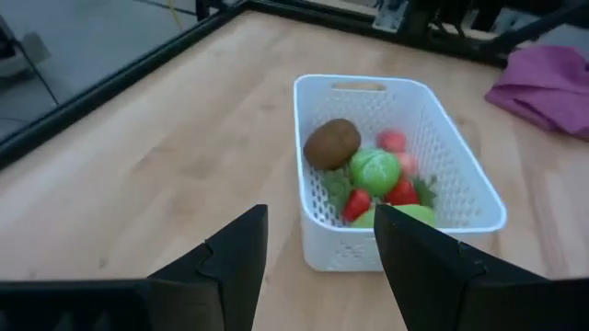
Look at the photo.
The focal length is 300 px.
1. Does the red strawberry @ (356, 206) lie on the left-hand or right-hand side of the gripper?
right
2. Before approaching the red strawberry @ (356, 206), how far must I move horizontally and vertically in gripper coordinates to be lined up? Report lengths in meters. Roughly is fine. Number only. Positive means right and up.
(0.04, -0.07)
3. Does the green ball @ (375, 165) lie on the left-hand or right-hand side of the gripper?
right
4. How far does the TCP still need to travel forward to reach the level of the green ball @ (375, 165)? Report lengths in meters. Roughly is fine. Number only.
0.18
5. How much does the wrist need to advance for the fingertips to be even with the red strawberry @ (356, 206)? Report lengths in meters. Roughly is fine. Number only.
0.15
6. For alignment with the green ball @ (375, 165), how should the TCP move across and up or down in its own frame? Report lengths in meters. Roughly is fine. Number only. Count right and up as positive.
(0.07, -0.04)
